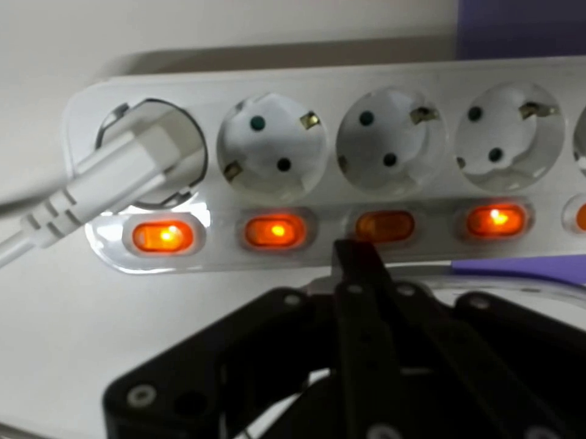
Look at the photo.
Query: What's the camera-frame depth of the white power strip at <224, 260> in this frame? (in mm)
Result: Looks like 170 mm.
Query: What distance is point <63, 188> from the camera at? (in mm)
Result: Looks like 137 mm.
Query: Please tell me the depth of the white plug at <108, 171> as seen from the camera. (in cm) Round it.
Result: Somewhere near 14 cm.
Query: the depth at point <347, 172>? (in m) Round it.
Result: It's roughly 0.17 m from the lens.
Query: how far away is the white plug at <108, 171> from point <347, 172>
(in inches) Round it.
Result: 3 in or so.
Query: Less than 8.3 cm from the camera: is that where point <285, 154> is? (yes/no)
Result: No
